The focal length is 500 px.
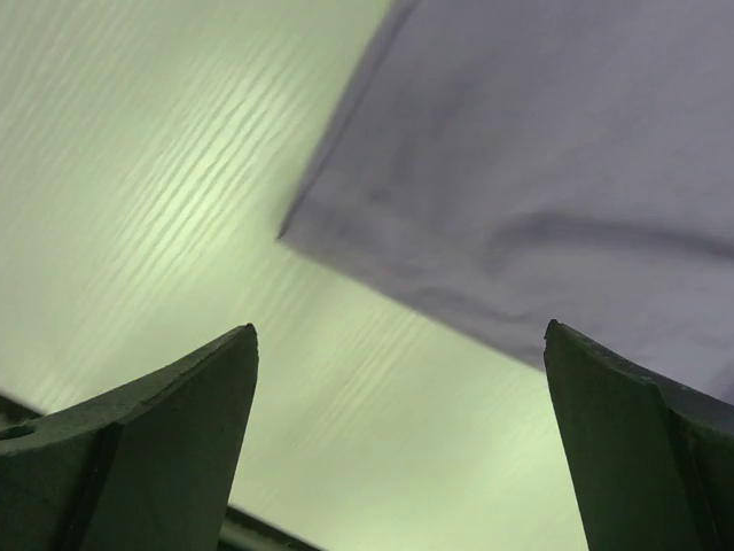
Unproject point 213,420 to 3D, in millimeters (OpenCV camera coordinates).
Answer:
(-35, 33, 117)

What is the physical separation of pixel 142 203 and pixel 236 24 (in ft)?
0.269

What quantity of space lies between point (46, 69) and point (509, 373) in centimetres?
24.0

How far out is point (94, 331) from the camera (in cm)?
23.1

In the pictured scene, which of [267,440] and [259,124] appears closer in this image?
[259,124]

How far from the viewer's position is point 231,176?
21.4 centimetres

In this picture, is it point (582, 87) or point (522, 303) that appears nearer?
point (582, 87)

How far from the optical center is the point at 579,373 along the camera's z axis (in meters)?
0.115

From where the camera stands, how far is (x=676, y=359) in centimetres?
25.5

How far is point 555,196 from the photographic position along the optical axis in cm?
22.4

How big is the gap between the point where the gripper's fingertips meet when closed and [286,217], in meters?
0.095

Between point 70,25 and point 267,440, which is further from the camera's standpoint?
point 267,440

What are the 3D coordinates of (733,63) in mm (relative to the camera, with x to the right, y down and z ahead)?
(165, -95, 209)

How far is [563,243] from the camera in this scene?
23.1cm

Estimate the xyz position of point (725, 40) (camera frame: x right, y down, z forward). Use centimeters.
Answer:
(15.9, -10.4, 20.6)

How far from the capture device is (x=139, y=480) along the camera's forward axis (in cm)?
8.5

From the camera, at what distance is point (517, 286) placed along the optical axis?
23.6 centimetres

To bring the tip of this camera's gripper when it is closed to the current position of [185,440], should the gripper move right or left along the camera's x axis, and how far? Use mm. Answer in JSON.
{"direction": "left", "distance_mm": 47}

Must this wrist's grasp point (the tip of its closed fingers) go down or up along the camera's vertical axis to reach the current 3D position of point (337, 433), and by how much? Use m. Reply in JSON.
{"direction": "down", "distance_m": 0.062}

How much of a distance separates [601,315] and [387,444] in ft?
0.425

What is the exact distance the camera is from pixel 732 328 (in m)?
0.251

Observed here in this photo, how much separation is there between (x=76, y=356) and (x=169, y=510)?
0.550 ft

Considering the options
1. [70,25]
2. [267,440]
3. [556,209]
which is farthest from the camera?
[267,440]

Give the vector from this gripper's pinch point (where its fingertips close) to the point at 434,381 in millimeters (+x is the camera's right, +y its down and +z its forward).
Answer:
(24, 35, 101)

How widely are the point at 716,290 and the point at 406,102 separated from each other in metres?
0.188

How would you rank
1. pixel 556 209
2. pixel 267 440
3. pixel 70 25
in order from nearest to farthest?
1. pixel 70 25
2. pixel 556 209
3. pixel 267 440

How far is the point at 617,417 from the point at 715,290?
0.200 meters
